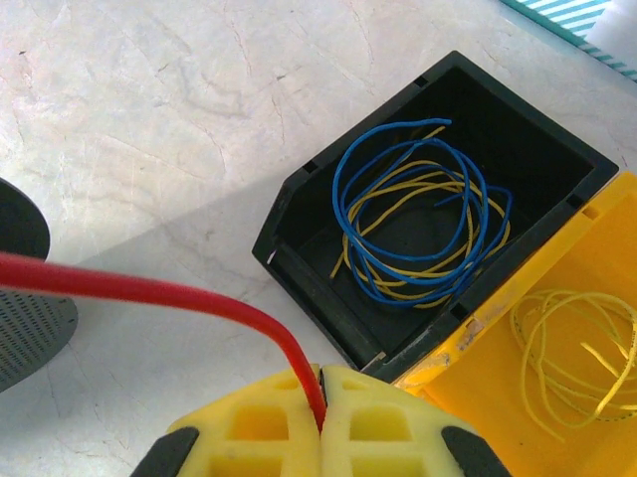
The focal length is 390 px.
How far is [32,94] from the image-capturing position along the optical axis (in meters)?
0.37

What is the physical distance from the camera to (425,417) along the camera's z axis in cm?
6.7

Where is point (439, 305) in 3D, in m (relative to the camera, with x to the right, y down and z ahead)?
(0.083, 0.044, 0.259)

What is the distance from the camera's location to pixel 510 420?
0.24m

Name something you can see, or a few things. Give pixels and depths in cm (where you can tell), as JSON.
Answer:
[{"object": "thin red cable", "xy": [148, 290]}, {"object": "yellow bin", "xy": [587, 397], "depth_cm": 22.8}, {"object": "black bin", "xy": [299, 214], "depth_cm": 24.7}]

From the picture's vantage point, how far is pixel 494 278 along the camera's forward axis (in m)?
0.20

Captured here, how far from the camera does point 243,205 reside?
0.31 m

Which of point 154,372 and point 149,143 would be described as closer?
point 154,372

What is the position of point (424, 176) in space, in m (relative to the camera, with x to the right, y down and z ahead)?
(0.083, -0.048, 0.294)

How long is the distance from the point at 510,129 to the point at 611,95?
15.7 cm

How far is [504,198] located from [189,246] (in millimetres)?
234

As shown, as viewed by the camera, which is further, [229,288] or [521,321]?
[229,288]

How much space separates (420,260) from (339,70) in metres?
0.20

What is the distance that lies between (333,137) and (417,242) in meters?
0.11

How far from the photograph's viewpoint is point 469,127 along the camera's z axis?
25.8 centimetres

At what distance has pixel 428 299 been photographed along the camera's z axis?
0.805ft

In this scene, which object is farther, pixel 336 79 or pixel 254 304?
pixel 336 79

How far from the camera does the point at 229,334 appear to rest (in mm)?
276
